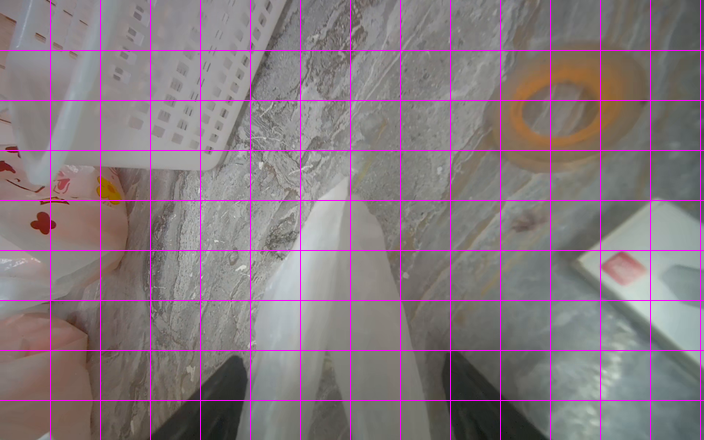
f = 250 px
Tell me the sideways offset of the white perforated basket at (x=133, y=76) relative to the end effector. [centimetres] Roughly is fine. left by 12
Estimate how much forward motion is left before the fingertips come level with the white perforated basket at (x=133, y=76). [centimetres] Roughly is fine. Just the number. 10
